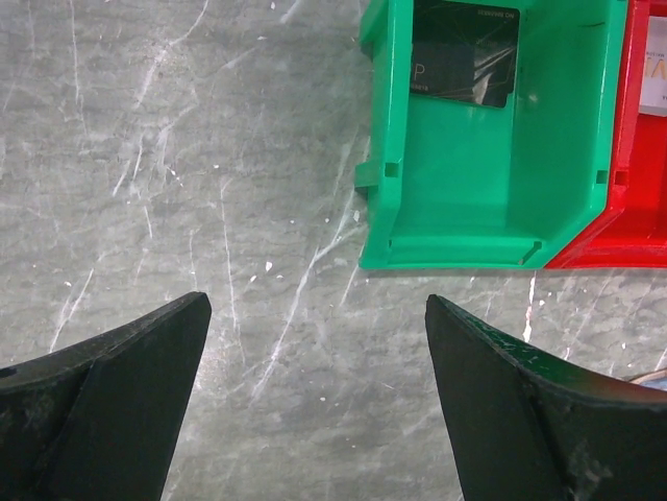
Looking at the picture, is the green bin at pixel (x=471, y=185) down or up from the dark card at pixel (x=464, y=42)? Just say which.
down
To line up with the green bin at pixel (x=471, y=185), should the gripper slide right or left?
right
The dark card at pixel (x=464, y=42) moves left: farther from gripper? (Y/N)
N
